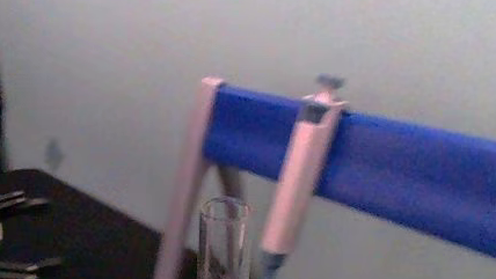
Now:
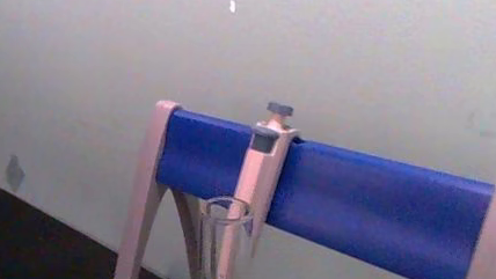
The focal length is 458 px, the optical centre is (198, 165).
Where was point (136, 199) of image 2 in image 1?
[182, 174]
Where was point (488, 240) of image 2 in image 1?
out of view
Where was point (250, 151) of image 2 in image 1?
[298, 124]
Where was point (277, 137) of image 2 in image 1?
[326, 109]
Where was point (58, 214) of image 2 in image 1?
[97, 194]
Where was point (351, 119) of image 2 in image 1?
[397, 94]
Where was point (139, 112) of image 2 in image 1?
[179, 92]
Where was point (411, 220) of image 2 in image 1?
[465, 189]
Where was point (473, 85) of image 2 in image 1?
out of view
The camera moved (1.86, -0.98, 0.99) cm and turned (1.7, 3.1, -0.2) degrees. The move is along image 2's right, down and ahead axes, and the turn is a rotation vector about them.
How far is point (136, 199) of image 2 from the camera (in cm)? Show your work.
In image 1: (182, 174)
Lens distortion: small
With the camera's turn undone = (182, 174) rotated by (-1.7, -3.1, 0.2) degrees = (157, 188)
Parallax in x = 157 − 136 = 21 px
Pixels from centre = 157 − 198 = -41 px
Depth = (focal length × move right − pixels from centre × move ahead) ÷ parallax = (458 × 1.86 − (-41) × 0.99) ÷ 21 = (851.88 − (-40.59)) ÷ 21 = 892.47 ÷ 21 = 42.5 cm
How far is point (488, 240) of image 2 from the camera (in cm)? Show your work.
In image 1: out of view, so can't triangulate
Depth ≈ 24.7 cm
